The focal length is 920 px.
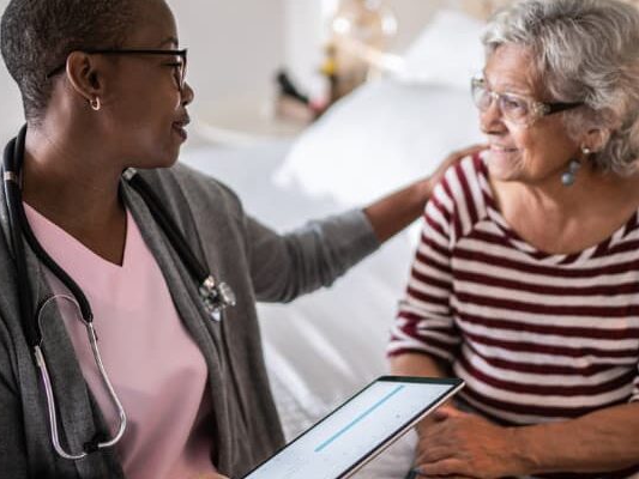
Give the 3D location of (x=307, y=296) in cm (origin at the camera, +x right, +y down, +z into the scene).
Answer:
(-3, 12, 196)

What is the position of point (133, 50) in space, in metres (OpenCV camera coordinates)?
(-0.21, -0.21, 1.06)

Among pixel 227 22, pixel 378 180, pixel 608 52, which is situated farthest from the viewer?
pixel 227 22

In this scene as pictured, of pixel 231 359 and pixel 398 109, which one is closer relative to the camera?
pixel 231 359

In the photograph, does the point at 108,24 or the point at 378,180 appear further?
the point at 378,180

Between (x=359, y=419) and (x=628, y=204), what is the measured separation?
0.56 meters

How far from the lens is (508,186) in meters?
1.42

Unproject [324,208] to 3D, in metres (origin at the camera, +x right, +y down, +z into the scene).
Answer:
(0.01, -0.08, 2.28)

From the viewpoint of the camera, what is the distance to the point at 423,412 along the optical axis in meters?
1.02

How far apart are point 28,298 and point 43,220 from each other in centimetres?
11

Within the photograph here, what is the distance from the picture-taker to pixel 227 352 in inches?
51.5

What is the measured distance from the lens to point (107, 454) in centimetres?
112

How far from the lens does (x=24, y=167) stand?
111cm

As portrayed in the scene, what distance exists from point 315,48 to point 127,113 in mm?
2790

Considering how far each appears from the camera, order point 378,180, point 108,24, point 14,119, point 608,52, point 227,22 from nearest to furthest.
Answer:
point 108,24
point 608,52
point 378,180
point 14,119
point 227,22

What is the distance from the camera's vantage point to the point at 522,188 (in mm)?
1404

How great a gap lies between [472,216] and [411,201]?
0.19m

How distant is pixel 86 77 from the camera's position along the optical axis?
104cm

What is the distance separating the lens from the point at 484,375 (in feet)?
4.56

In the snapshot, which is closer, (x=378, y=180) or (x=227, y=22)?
(x=378, y=180)

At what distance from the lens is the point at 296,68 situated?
3.93m

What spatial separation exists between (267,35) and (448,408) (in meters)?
2.76

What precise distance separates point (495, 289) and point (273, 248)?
0.35 m
